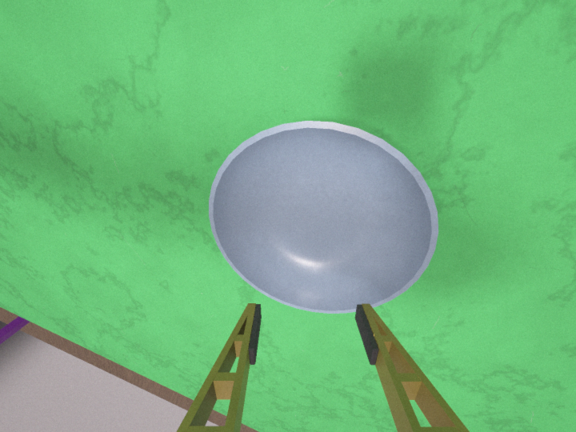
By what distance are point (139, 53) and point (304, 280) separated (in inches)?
7.17

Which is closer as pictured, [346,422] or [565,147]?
[565,147]

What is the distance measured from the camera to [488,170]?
4.89 inches

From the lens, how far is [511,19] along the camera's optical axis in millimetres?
95

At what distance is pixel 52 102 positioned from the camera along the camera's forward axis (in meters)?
0.17

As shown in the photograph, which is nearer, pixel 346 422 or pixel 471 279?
pixel 471 279

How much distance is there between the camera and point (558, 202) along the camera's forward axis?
12.4 centimetres

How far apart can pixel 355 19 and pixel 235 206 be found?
118 millimetres

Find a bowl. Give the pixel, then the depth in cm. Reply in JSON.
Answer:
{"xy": [323, 217], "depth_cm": 15.8}

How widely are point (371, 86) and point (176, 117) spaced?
0.12m

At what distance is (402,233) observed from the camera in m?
0.14

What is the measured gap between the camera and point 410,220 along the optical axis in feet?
0.43

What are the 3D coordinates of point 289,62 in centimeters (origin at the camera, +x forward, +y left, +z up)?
(12.1, -0.1, 8.0)

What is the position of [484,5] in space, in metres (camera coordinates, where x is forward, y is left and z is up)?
(0.094, -0.080, 0.086)

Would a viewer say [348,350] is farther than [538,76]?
Yes

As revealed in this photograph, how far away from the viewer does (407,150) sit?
0.421 feet

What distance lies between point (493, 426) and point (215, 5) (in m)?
0.43

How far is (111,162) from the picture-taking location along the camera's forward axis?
18.4 cm
